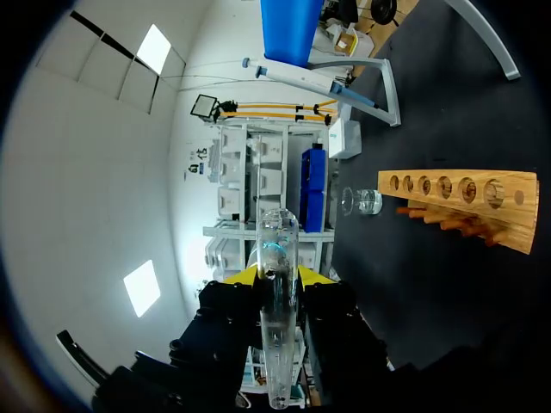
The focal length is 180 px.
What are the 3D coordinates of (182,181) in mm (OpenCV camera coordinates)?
(-1399, -272, 2345)

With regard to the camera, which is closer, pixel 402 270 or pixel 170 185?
pixel 402 270

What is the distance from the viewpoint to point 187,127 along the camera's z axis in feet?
7.38

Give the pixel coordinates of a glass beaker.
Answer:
(362, 200)

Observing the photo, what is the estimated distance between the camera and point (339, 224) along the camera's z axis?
0.67 metres

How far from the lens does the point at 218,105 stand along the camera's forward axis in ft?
5.32

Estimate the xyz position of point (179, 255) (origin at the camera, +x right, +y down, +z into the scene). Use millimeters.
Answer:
(-1589, 878, 2488)

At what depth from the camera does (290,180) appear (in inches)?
92.47

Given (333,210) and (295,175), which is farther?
(295,175)

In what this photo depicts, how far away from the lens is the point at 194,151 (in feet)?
7.52

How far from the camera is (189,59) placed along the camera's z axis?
2113mm

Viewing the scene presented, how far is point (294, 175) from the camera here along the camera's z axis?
2341 mm

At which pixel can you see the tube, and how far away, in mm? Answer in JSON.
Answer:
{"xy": [277, 327], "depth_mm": 114}

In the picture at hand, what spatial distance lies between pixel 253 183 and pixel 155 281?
1940 mm

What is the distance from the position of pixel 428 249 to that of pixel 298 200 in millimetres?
2175

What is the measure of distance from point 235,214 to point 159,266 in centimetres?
143.2

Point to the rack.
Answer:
[455,201]

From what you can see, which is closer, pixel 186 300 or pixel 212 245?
pixel 212 245

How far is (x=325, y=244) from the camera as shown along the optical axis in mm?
2158

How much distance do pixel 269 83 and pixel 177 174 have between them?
72.04 inches
